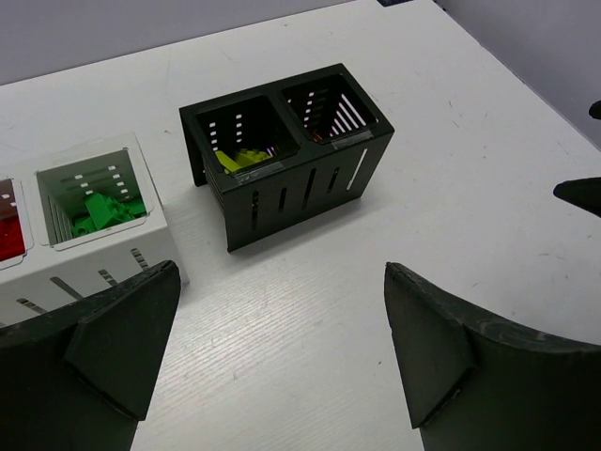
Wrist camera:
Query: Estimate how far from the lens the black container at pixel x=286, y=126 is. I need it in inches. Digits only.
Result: 14.1
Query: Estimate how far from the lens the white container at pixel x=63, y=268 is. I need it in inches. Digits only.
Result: 11.1
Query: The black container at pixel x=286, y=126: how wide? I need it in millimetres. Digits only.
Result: 161
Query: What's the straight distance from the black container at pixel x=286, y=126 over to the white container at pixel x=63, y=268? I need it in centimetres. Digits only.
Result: 22.8
